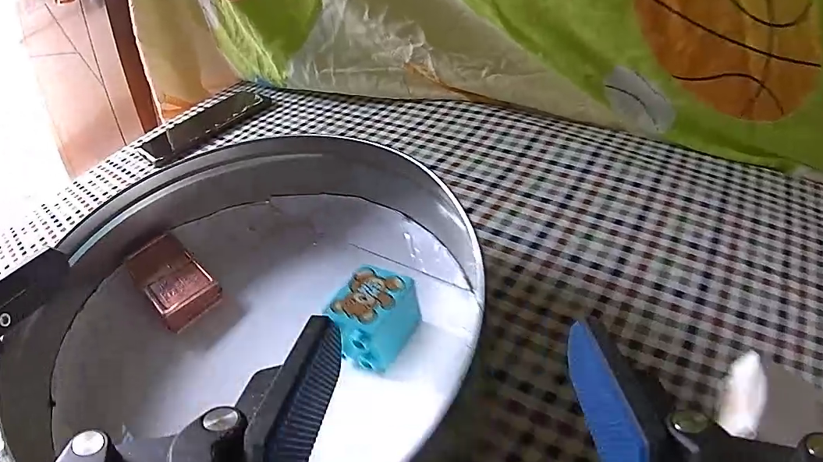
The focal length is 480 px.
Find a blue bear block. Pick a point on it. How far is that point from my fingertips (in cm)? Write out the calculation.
Where the fingertips would meet: pixel (456, 333), depth ≈ 12.9 cm
Blue bear block: pixel (373, 315), depth ≈ 21.1 cm
Forward = object depth - fingertip depth = 21.1 - 12.9 = 8.2 cm
Right of the fingertips ≈ -3.7 cm
Down from the fingertips ≈ 1.5 cm
Straight-line distance = sqrt(forward^2 + right^2 + down^2) = sqrt(8.2^2 + (-3.7)^2 + 1.5^2) = 9.1 cm
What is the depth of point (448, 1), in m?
0.40
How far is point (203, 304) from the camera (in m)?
0.25
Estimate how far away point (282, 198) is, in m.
0.33
